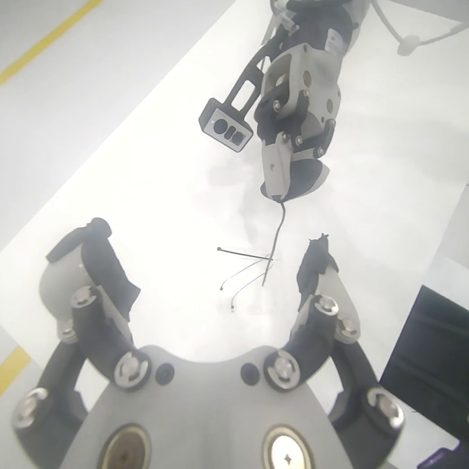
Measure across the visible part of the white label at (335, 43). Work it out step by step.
True span ≈ 2.1 cm
Edge pixels: (333, 55), (338, 32)
Apparent span = √((338 - 333)² + (55 - 32)²) = 24 px
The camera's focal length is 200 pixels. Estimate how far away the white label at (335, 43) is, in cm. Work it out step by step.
Depth = focal length · true span / apparent span = 200 · 2.1 / 24 = 17.5 cm
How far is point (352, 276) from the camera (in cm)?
30.7
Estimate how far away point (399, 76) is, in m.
0.397
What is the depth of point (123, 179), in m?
0.379
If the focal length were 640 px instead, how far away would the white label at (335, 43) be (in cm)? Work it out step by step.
Depth = focal length · true span / apparent span = 640 · 2.1 / 24 = 56.0 cm
